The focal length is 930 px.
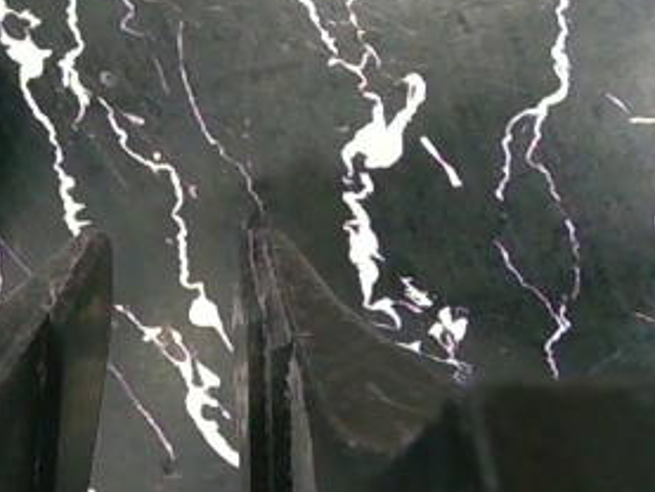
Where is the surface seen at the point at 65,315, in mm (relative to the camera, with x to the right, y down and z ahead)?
(-29, 8, 102)

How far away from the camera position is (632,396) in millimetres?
37

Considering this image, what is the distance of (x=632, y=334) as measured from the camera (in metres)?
0.182

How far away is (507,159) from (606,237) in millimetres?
23

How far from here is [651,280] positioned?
0.581 feet

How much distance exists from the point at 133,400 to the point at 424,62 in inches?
4.16

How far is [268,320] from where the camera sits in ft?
0.342

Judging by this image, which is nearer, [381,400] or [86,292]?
[381,400]

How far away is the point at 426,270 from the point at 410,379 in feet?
0.334

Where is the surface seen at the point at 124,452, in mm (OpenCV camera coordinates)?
(-49, 50, 226)

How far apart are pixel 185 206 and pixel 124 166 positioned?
16 mm

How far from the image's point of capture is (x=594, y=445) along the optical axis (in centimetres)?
3.5

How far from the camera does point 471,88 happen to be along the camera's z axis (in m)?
0.174

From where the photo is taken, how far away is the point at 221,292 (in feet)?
0.669

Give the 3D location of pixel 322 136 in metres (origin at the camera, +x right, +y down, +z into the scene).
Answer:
(-0.001, -0.022, 0.185)

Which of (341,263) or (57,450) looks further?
(341,263)

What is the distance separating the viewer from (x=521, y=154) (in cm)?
17.6

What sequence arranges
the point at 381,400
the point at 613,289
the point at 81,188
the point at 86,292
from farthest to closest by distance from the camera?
the point at 81,188, the point at 613,289, the point at 86,292, the point at 381,400

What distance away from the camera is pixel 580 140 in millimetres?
172

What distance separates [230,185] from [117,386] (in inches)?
2.38

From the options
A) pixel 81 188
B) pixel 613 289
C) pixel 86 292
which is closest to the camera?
pixel 86 292

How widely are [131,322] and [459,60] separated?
3.77 inches
